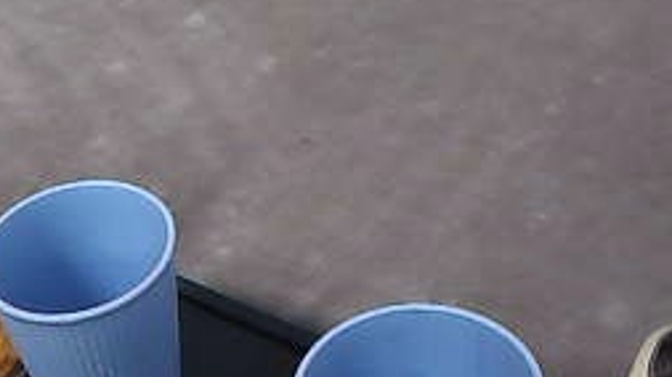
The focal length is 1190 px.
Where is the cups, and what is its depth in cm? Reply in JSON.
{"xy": [86, 314], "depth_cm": 46.2}
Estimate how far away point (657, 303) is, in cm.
55.4
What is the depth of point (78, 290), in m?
0.535
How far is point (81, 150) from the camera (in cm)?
72.7
